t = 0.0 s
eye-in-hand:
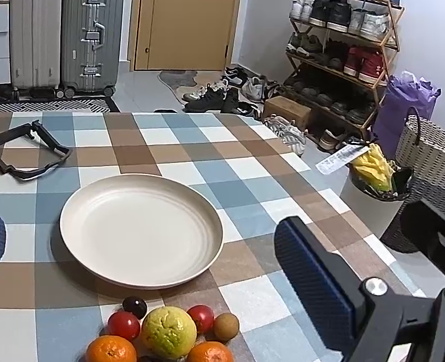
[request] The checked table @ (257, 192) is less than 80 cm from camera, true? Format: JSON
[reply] {"value": true}
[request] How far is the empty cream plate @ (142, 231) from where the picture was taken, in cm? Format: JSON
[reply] {"value_cm": 39.6}
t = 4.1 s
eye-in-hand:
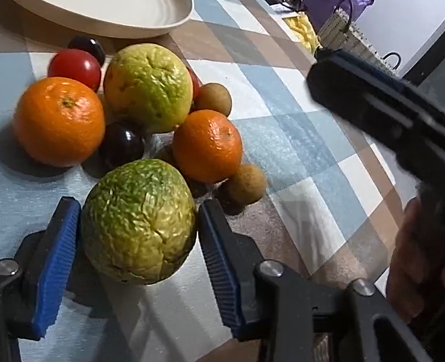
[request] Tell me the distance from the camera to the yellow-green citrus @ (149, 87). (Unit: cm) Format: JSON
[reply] {"value_cm": 14.7}
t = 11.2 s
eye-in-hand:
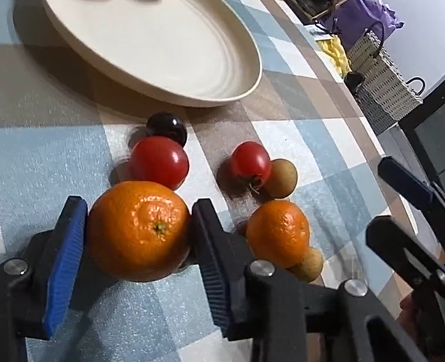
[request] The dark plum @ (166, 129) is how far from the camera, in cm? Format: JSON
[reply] {"value_cm": 17.3}
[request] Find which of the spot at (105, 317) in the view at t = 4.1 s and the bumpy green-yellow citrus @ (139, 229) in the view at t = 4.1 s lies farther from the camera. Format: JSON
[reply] {"value": "spot at (105, 317) in the view at t = 4.1 s"}
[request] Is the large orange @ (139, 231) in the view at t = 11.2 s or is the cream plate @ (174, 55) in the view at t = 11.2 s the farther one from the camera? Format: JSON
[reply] {"value": "cream plate"}
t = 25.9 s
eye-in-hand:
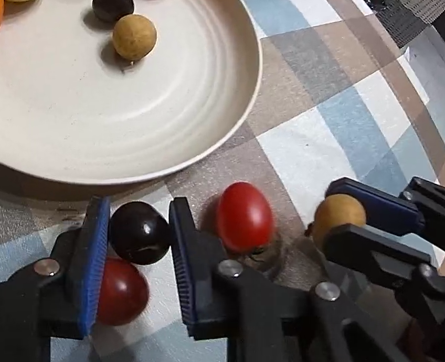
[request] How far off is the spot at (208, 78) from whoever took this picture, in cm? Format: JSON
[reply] {"value_cm": 18.6}
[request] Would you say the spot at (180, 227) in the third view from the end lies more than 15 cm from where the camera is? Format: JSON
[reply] {"value": false}
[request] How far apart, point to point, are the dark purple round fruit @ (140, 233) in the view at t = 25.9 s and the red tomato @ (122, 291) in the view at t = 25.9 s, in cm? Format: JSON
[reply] {"value_cm": 2.3}
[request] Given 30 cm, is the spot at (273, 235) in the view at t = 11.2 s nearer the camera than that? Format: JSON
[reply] {"value": true}
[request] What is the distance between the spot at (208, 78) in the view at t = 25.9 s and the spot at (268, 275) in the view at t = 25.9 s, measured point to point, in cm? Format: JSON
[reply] {"value_cm": 11.8}
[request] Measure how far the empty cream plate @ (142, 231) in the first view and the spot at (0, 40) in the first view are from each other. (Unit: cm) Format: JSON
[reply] {"value_cm": 161.9}
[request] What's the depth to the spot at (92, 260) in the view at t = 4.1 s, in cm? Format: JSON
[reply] {"value_cm": 10.8}
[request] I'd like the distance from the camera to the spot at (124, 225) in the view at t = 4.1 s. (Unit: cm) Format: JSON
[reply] {"value_cm": 10.2}
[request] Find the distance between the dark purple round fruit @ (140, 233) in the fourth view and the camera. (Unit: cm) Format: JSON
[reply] {"value_cm": 11.4}
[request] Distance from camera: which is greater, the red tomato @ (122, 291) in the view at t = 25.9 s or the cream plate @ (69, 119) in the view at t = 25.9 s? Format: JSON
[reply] {"value": "cream plate"}
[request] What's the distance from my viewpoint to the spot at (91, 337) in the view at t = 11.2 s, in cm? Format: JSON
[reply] {"value_cm": 12.2}
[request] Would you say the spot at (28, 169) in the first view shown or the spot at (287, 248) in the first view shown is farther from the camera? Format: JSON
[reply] {"value": "spot at (28, 169) in the first view shown"}
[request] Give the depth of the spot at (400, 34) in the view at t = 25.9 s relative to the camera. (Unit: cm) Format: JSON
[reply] {"value_cm": 99.8}
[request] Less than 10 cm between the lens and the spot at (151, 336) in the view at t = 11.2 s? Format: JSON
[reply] {"value": false}
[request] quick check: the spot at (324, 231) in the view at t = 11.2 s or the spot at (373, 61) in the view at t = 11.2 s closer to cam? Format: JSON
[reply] {"value": "spot at (324, 231) in the view at t = 11.2 s"}
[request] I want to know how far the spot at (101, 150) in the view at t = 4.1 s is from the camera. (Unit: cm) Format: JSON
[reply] {"value_cm": 14.6}
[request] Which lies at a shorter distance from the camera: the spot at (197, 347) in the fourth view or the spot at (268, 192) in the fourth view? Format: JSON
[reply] {"value": "spot at (197, 347) in the fourth view"}
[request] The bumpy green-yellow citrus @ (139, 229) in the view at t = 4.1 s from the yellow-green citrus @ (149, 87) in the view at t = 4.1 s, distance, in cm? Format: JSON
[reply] {"value_cm": 7.6}
